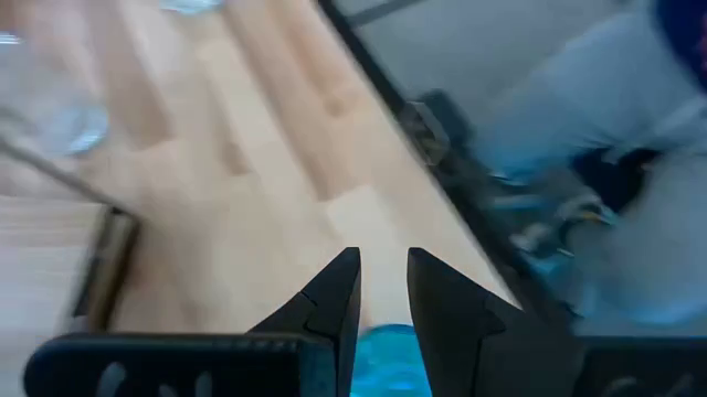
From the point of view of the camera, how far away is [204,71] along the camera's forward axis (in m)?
0.35

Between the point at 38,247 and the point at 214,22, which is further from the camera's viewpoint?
the point at 214,22

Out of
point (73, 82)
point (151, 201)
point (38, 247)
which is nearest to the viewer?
point (38, 247)

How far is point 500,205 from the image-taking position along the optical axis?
0.971 ft

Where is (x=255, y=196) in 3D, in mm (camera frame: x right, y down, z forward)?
(-85, -4, 305)

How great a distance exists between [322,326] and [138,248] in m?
0.28

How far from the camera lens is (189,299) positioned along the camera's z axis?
10.79 inches

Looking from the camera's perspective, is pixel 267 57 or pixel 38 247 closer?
pixel 38 247

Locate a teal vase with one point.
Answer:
(380, 362)

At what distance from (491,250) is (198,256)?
235mm

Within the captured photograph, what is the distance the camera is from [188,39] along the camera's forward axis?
14.49 inches

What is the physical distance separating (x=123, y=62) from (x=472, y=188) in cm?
36.0

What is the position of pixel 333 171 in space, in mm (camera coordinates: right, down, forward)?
(-20, -26, 314)

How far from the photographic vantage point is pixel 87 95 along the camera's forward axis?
1.122ft

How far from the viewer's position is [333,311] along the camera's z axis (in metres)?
0.07

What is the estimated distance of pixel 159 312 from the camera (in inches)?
10.64

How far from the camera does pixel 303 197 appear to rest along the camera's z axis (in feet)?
1.00

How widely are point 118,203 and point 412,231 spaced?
250 millimetres
